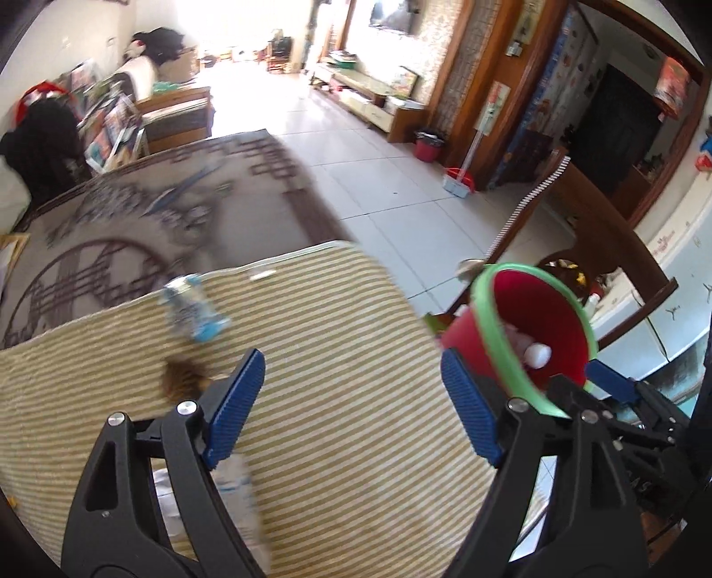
In this image, the depth of pixel (x=432, y=117) is roughly eighty-five inches.
Measured from the camera, pixel (x=143, y=221) is thirteen inches away.
Measured from the camera, pixel (x=461, y=216) is seventy-two inches away.
The actual distance between pixel (x=461, y=216) and pixel (x=214, y=408) is close to seventy-eight inches.
The distance between the camera and pixel (x=386, y=292) comes out to thirteen inches.
Along the camera's viewing axis, pixel (x=214, y=408) is three inches out.
Of pixel (x=226, y=203) and pixel (x=410, y=98), the more remote from the camera is pixel (x=410, y=98).
